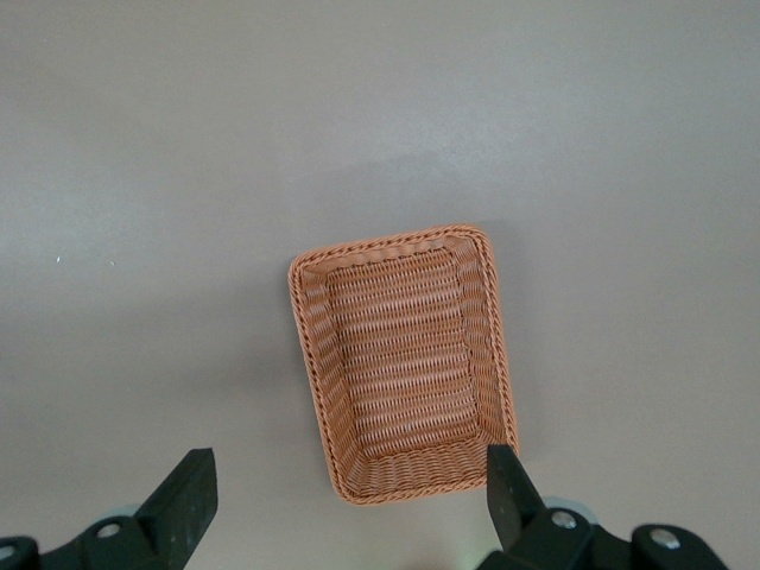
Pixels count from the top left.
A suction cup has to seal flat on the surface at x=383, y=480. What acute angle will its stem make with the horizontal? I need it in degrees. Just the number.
26
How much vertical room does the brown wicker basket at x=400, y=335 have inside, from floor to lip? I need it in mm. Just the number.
59
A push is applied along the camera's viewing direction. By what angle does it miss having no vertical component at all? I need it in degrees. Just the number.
80
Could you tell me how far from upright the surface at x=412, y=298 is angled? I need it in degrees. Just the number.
90
